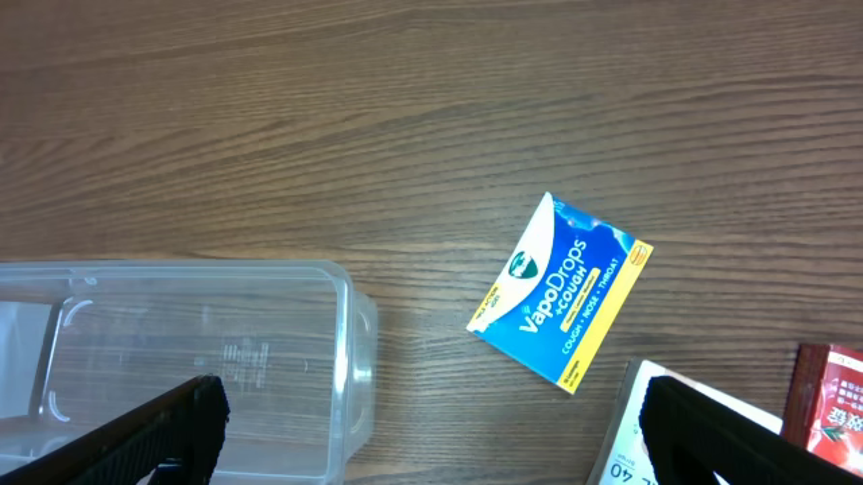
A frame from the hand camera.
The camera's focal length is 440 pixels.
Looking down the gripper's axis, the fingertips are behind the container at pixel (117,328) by 23.8 cm.
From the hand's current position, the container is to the left.
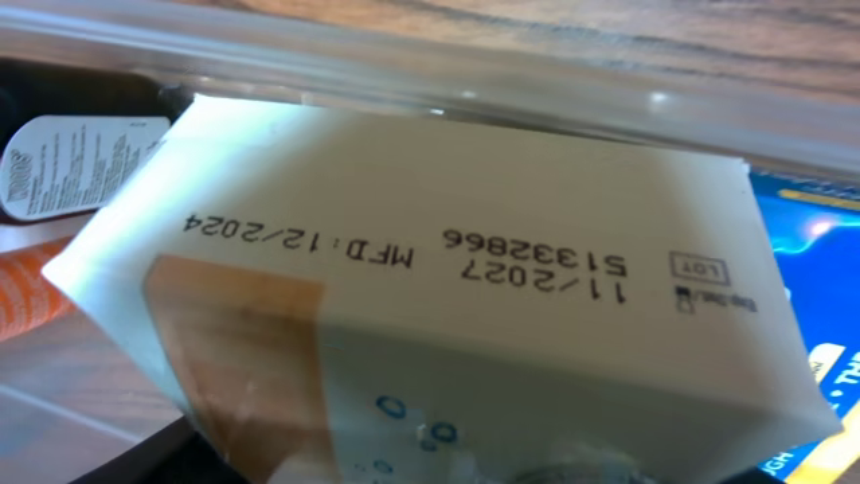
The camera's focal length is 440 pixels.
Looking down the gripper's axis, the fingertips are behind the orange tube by 5.2 cm.
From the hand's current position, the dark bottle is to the left.
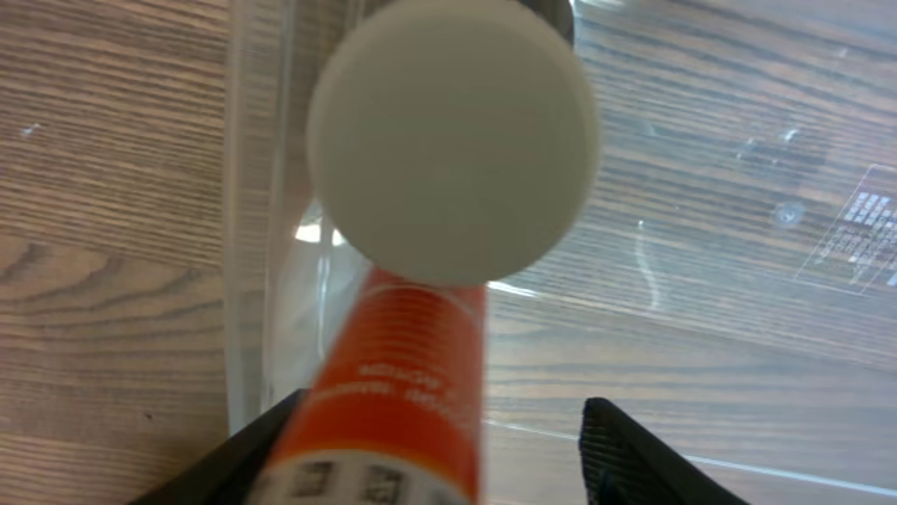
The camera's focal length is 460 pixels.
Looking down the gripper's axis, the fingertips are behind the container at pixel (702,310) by 8.9 cm.
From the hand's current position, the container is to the right.
